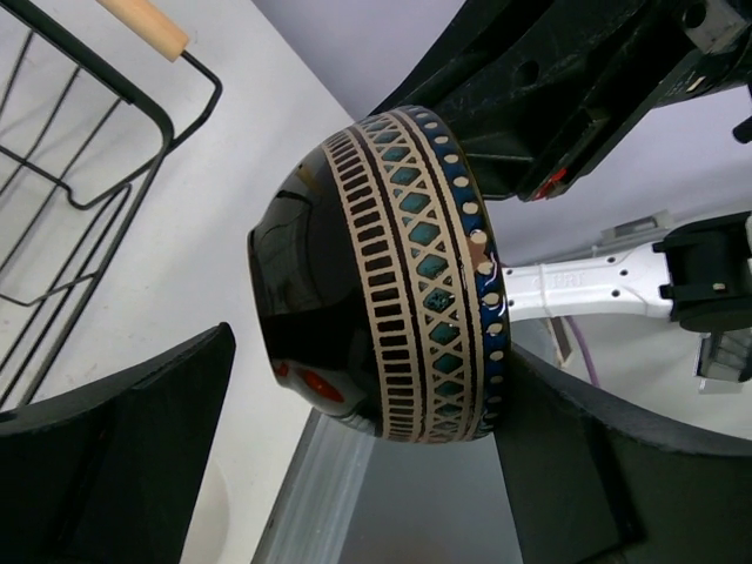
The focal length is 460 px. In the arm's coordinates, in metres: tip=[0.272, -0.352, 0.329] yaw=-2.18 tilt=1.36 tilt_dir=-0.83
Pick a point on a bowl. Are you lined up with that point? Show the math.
Bowl: at (388, 282)
Going straight down, the gripper lands at: (84, 412)
Gap right in the picture ≈ -0.025 m (as if seen from straight overhead; perspective puts the point's pixel right of the landing spot)
Gap up in the picture ≈ 0.002 m
Picture right, in the arm's axes = (cos(yaw), sin(yaw)) = (cos(-2.18), sin(-2.18)) = (-0.572, -0.820)
Picture up, in the arm's axes = (-sin(yaw), cos(yaw)) = (0.820, -0.572)
Move = gap right * picture right + gap up * picture up = -0.025 * (-0.572, -0.820) + 0.002 * (0.820, -0.572) = (0.016, 0.019) m
Target = tip + move = (0.272, -0.352) + (0.016, 0.019) = (0.288, -0.333) m
Distance to move = sqrt(0.016^2 + 0.019^2) = 0.025 m
Lined up (within 0.02 m)? 0.025 >= 0.02, so no
